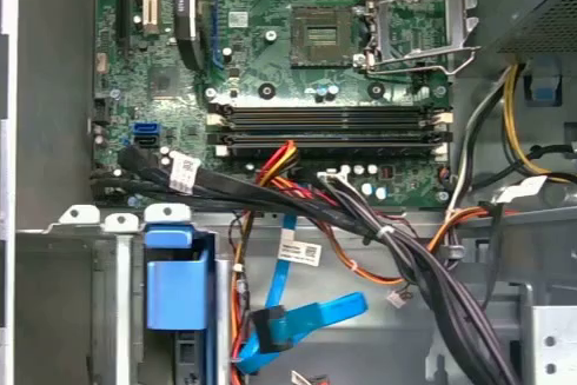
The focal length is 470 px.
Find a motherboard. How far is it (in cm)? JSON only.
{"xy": [336, 60], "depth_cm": 31.9}
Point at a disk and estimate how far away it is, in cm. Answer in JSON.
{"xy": [168, 284], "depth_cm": 17.7}
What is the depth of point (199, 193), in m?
0.251
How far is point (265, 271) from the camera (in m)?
0.326
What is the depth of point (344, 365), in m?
0.329
